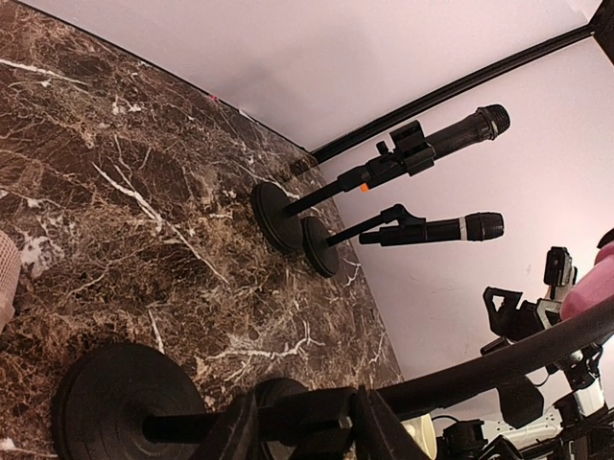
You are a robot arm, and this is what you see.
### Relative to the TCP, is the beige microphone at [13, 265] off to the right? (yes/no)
no

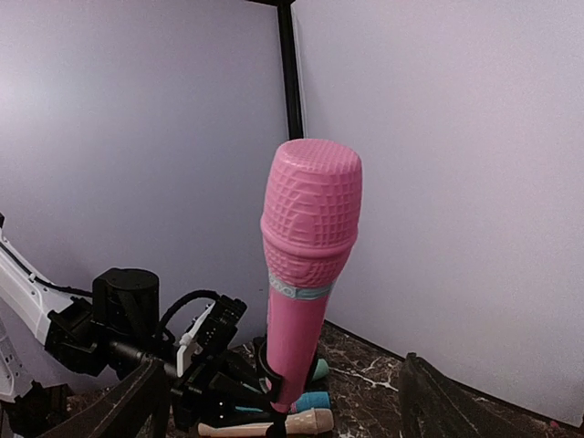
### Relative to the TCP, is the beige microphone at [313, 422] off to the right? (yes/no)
yes

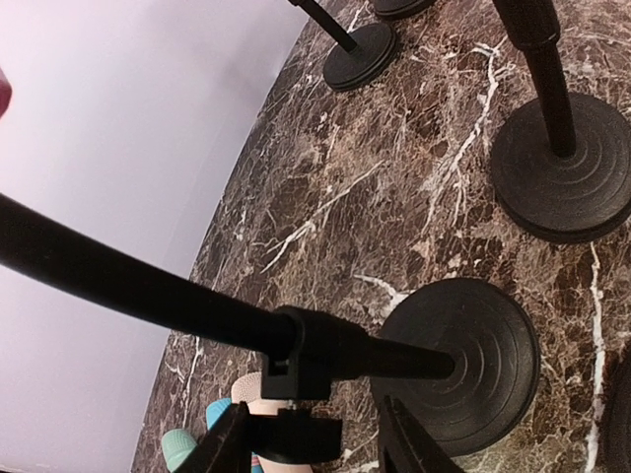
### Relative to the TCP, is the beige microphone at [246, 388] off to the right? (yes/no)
no

